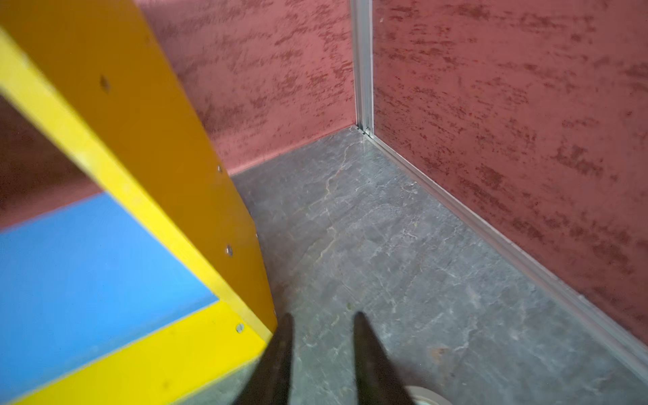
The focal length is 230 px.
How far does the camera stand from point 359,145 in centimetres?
50.5

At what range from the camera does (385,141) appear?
573 mm

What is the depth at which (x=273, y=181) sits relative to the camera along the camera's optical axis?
47.6cm

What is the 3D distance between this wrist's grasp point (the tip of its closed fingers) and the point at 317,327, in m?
0.203

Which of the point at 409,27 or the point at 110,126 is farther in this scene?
the point at 409,27

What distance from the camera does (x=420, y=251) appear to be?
31.4cm

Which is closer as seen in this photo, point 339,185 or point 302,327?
point 302,327

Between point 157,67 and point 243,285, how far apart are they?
19.7 centimetres

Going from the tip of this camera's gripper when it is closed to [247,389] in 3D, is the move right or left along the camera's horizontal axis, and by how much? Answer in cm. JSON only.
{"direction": "left", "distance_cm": 1.8}

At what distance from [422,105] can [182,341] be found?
504 mm

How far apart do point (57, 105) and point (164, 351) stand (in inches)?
12.21

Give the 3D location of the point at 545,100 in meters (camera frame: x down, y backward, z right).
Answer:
(-0.099, -0.247, 0.247)

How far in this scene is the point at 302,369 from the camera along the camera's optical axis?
9.75 inches

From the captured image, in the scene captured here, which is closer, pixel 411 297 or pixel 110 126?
pixel 110 126

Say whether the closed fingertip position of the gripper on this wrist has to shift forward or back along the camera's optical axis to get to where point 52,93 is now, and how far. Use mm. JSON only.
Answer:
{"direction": "back", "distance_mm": 17}

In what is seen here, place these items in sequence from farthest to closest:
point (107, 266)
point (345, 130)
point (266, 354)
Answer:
point (345, 130) → point (107, 266) → point (266, 354)

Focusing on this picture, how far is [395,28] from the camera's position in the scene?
1.338 ft

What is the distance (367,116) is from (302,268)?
410 millimetres

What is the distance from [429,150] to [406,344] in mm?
327

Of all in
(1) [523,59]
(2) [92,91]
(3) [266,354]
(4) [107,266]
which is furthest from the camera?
(1) [523,59]

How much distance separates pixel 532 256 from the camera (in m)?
0.323

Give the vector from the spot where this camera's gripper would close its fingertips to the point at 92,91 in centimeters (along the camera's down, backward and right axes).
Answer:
(-9.3, -0.3, -9.7)

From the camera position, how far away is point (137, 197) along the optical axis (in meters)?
0.106

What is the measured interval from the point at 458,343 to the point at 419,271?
8.0 centimetres

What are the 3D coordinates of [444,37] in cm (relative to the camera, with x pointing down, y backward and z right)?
(-21.5, -32.7, 18.0)

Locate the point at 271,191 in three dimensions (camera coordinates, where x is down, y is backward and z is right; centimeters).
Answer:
(-1.1, -45.7, -9.7)

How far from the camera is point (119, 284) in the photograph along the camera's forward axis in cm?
19.1
